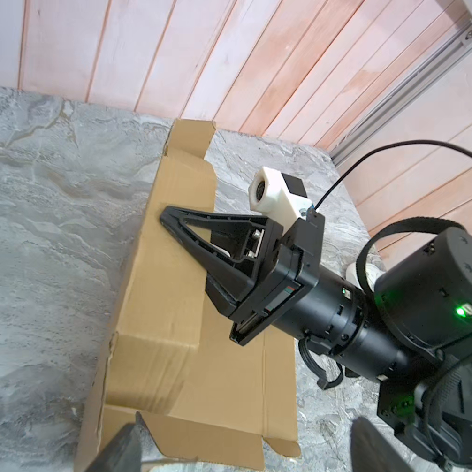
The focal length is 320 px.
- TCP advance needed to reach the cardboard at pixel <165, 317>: 9.1 cm
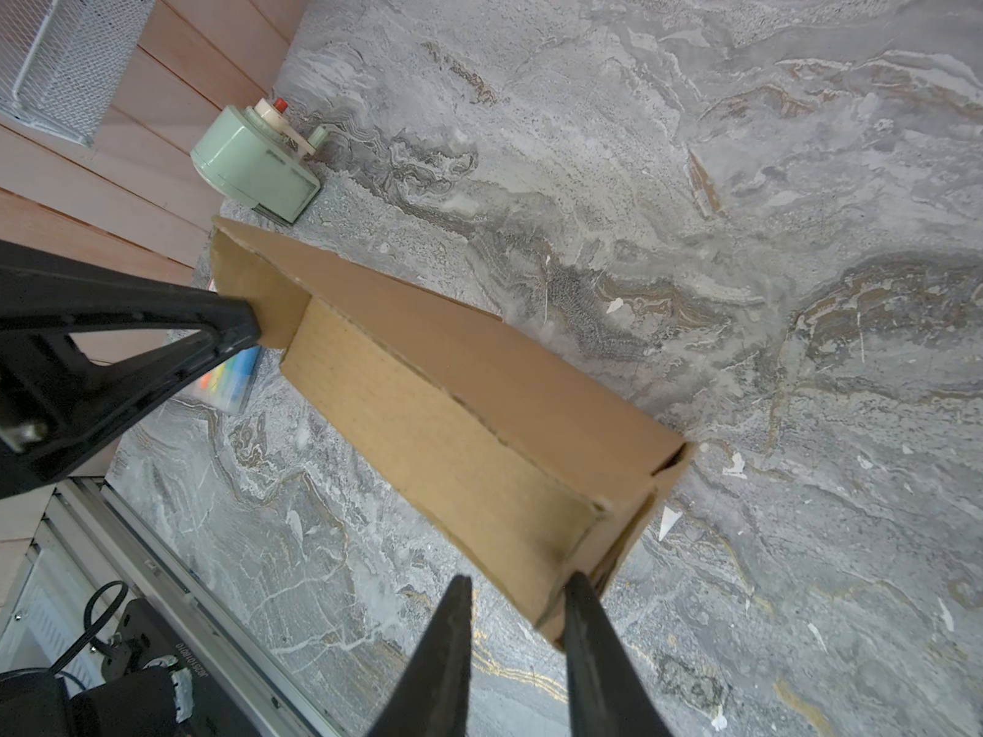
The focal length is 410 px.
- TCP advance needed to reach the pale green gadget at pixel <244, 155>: 33.8 cm
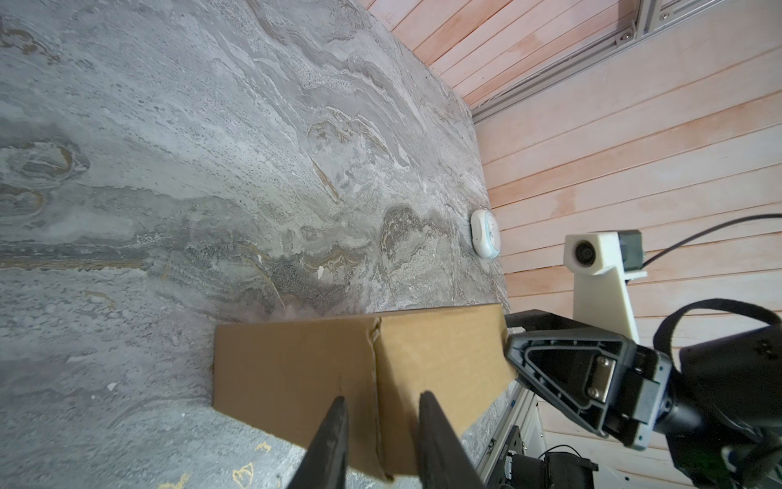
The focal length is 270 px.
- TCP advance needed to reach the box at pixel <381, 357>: 1.0 cm
